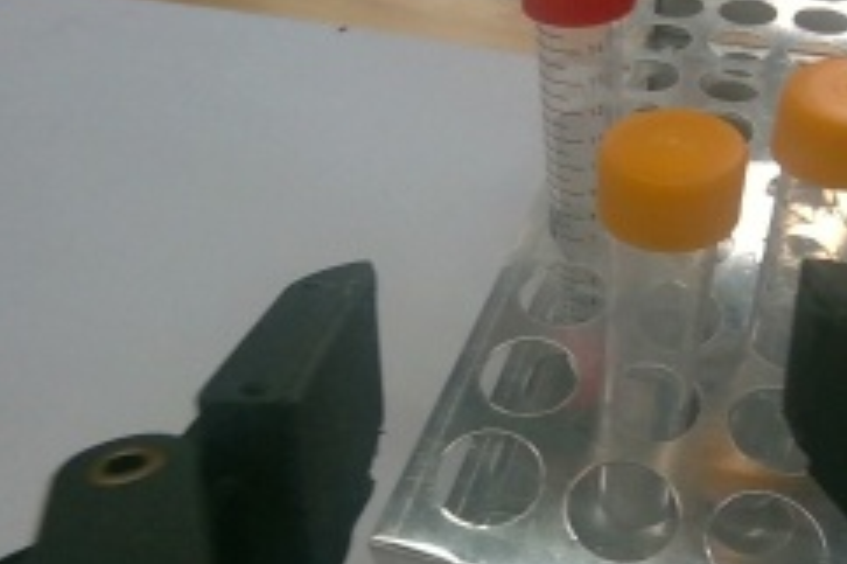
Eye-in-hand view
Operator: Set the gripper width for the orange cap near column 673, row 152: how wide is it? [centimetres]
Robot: 1.9 centimetres
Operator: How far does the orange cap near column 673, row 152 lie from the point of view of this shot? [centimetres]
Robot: 10.2 centimetres
